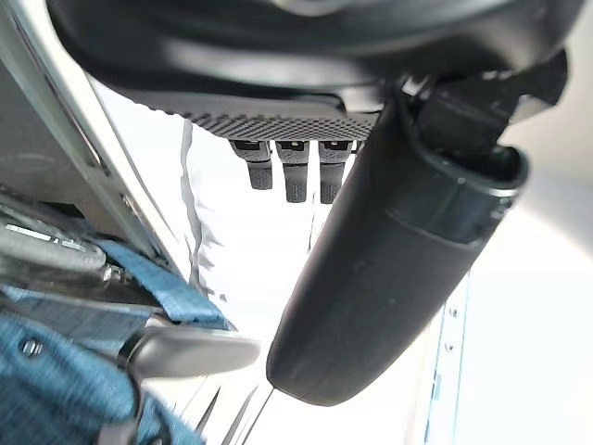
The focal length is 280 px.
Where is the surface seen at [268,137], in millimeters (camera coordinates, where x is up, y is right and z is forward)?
(35, -15, 102)

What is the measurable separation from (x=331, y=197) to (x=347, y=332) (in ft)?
0.411

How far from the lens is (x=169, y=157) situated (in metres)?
0.385

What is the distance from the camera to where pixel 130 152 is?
0.345 meters

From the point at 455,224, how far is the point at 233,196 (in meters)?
0.416

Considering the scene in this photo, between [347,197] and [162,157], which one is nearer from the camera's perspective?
[347,197]

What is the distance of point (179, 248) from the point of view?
47.7 cm

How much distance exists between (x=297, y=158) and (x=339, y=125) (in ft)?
0.274

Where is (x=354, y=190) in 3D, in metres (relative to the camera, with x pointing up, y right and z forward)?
(0.011, 0.011, 0.070)

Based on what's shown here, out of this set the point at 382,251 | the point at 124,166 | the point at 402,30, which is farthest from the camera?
the point at 124,166

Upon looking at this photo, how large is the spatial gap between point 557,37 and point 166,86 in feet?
0.235

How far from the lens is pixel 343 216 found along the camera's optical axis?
0.073 m

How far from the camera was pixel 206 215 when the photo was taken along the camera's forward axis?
438 millimetres

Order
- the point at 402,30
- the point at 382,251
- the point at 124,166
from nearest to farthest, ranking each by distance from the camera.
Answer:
the point at 402,30, the point at 382,251, the point at 124,166

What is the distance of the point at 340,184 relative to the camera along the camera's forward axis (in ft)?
0.591

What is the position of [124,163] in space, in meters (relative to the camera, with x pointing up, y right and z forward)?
(0.086, -0.229, 0.348)

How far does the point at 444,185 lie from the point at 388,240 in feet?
0.056

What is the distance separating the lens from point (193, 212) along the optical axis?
17.93 inches

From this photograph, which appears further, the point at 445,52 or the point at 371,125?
the point at 371,125

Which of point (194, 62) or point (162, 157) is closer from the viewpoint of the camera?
point (194, 62)

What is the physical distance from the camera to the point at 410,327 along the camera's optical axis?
0.078 meters

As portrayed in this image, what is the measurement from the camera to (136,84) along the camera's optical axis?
5.5cm
